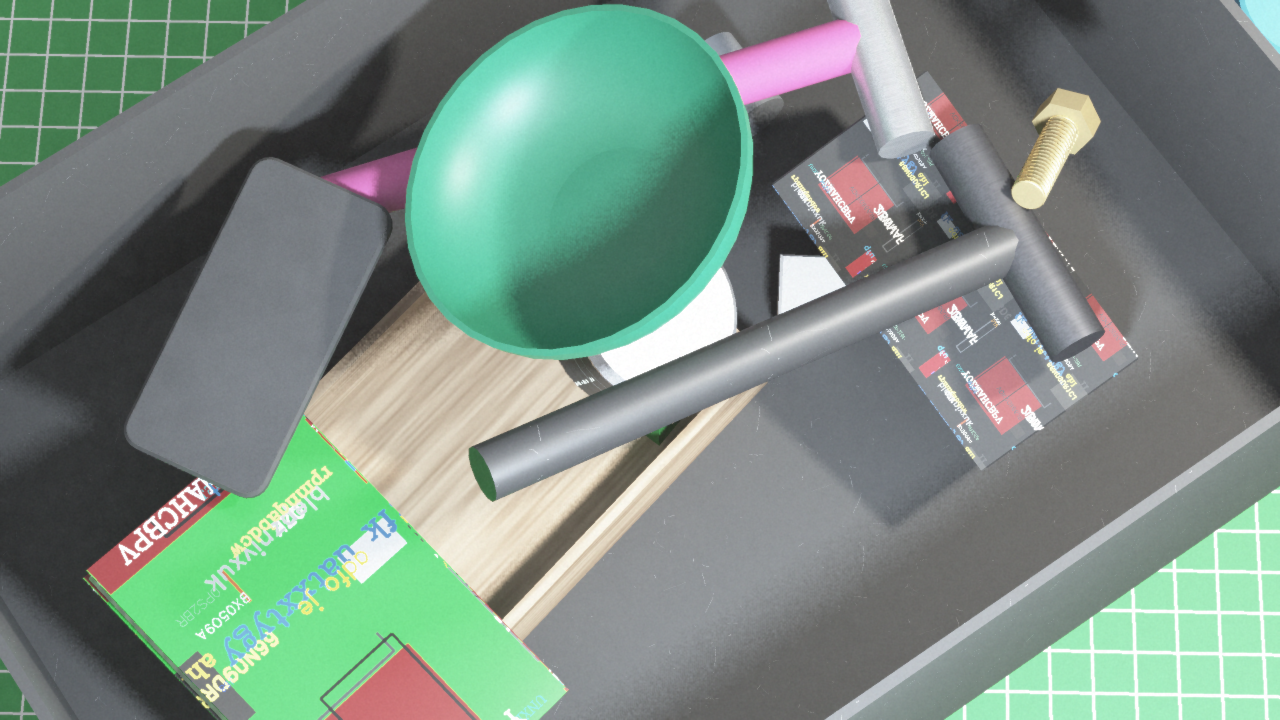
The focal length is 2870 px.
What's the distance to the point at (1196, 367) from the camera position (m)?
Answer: 1.39 m
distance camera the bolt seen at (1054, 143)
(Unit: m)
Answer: 1.28 m
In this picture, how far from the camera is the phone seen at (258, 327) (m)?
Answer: 1.28 m
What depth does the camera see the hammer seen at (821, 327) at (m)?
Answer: 1.23 m
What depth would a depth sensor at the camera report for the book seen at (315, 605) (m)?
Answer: 1.28 m
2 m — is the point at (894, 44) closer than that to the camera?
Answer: yes
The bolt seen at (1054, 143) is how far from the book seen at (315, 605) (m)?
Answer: 0.39 m
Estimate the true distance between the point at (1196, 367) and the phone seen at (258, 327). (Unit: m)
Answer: 0.45 m
